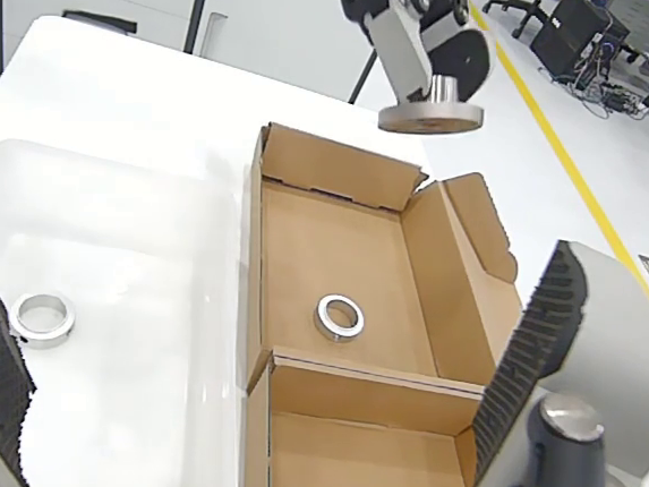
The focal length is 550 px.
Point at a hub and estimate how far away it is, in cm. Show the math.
Pixel: (432, 114)
Edges: (392, 106), (476, 106)
Apparent size = 476 - 392 = 84 px
Real size: about 4.4 cm
Depth = focal length * real size / apparent size = 550 * 4.4 / 84 = 28.8 cm
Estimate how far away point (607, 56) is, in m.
3.471
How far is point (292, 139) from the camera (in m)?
0.643
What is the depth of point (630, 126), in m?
3.446
